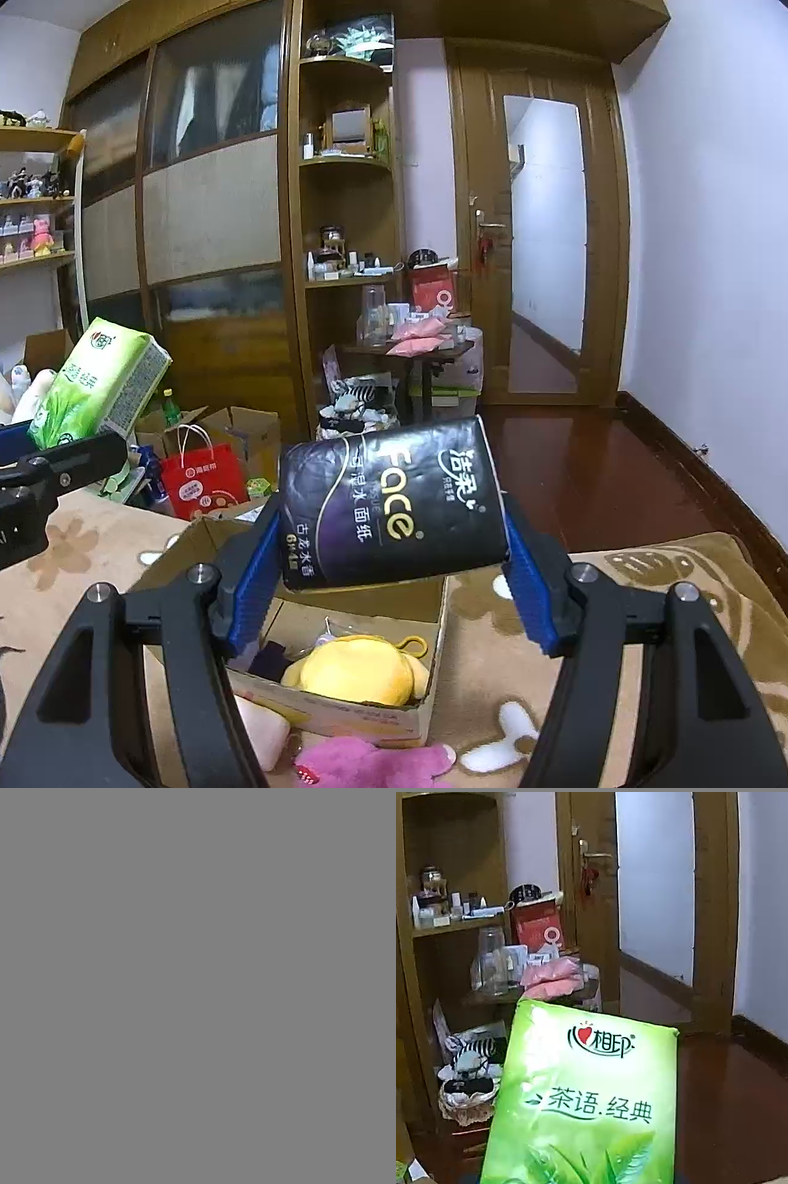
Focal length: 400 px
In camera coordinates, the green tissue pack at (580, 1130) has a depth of 10cm.
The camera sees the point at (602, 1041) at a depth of 11cm.
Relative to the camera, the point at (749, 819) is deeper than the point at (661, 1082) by 179cm.
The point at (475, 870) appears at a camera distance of 136cm.
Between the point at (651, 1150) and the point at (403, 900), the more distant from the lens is the point at (403, 900).
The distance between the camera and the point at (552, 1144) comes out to 9cm.
